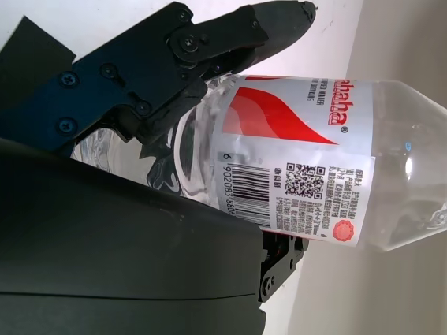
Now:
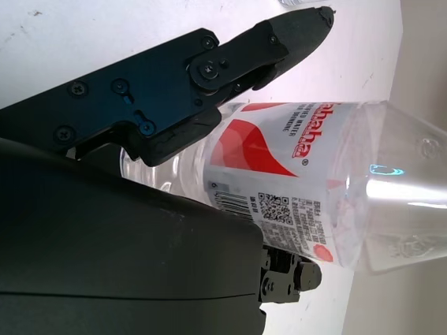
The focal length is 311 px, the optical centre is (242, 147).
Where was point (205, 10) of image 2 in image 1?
out of view
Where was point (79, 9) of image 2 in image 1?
out of view
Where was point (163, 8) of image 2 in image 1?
out of view
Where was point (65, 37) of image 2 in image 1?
out of view
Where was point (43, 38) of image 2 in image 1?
out of view
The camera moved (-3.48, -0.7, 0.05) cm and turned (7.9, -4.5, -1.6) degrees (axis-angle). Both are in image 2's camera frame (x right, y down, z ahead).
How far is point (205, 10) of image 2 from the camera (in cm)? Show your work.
In image 1: out of view, so can't triangulate
Depth ≈ 20.0 cm
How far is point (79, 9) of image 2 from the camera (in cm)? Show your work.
In image 1: out of view, so can't triangulate
Depth ≈ 13.3 cm
